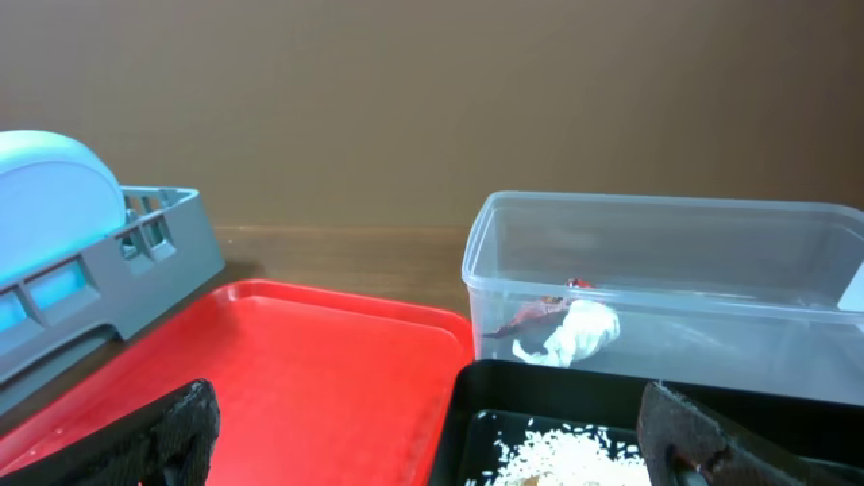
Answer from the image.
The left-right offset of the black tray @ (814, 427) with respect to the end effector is nine inches right.
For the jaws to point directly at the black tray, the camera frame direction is down.
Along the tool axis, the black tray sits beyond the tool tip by five inches.
